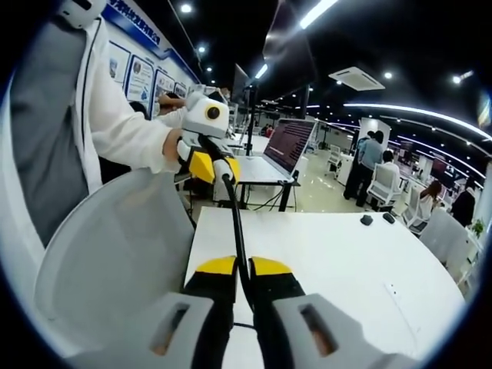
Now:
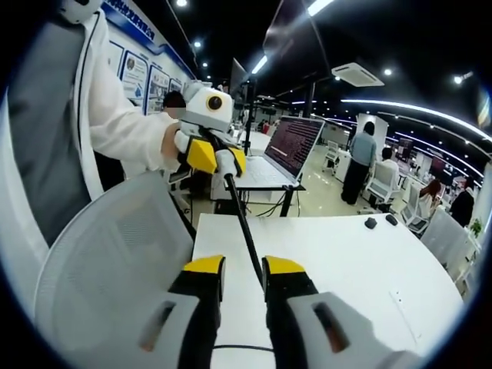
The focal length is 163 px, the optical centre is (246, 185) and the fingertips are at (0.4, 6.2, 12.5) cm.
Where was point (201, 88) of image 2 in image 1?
[201, 98]
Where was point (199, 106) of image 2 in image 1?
[199, 116]
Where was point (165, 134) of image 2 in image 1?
[167, 138]
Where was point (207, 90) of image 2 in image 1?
[206, 100]
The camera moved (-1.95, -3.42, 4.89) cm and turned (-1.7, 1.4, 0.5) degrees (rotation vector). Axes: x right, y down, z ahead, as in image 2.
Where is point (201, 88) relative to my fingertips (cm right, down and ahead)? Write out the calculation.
Match in image 1: (201, 98)
Lens distortion: too large to triangulate
Estimated depth ≈ 21.7 cm
Right of the camera ≈ -7.0 cm
Down from the camera ≈ -15.4 cm
Offset = (right, down, depth) − fingertips = (-7.0, -15.4, 21.7) − (0.4, 6.2, 12.5) = (-7.4, -21.6, 9.2) cm
Would closing now pinch that exact spot? no
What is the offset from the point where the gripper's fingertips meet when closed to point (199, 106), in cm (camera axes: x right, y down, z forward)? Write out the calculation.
Match in image 1: (199, 116)
Lens distortion: too large to triangulate
Estimated depth ≈ 21.9 cm
Right of the camera ≈ -7.1 cm
Down from the camera ≈ -12.0 cm
Offset = (right, down, depth) − fingertips = (-7.1, -12.0, 21.9) − (0.4, 6.2, 12.5) = (-7.5, -18.2, 9.4) cm
Would closing now pinch that exact spot? no
